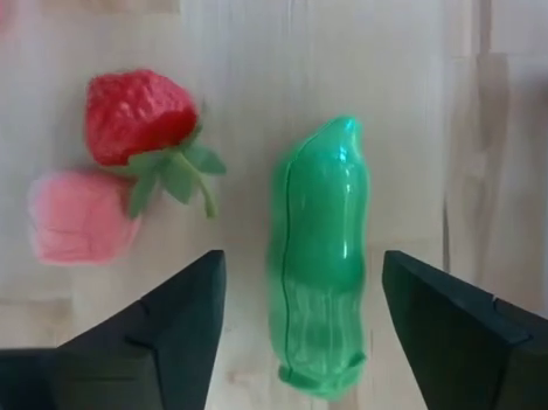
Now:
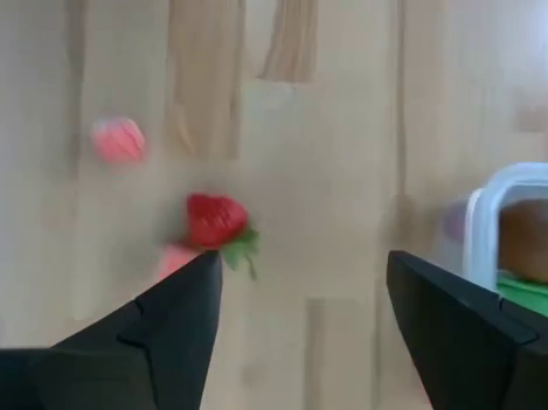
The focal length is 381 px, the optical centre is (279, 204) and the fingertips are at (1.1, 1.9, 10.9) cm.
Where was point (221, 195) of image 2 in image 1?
[154, 74]
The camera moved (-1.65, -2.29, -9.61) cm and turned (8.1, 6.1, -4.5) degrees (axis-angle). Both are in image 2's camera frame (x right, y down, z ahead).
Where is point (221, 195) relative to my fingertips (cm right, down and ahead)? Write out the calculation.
Match in image 1: (154, 74)
Lens distortion: small
Corrected for the turn = (154, 74) rotated by (-8.1, -6.1, 4.5) degrees = (122, 117)
Shift in x = 122 - 221 = -99 px
Pixels from centre = 122 - 279 = -157 px
Depth = (focal length · move right - pixels from centre · move ahead) / shift = (381 · (-1.65) - (-157) · (-9.61)) / (-99) = (-628.65 - 1508.77) / (-99) = -2137.42 / (-99) = 21.6 cm
Right of the camera = (x - centre x) · depth / focal length = (221 - 279) · 21.6 / 381 = -3.3 cm
Down from the camera = (y - centre y) · depth / focal length = (195 - 204) · 21.6 / 381 = -0.5 cm
From the fingertips = (right, down, depth) - fingertips = (-3.3, -0.5, 21.6) - (1.1, 1.9, 10.9) = (-4.4, -2.4, 10.7) cm
Would the fingertips close on that exact spot? no
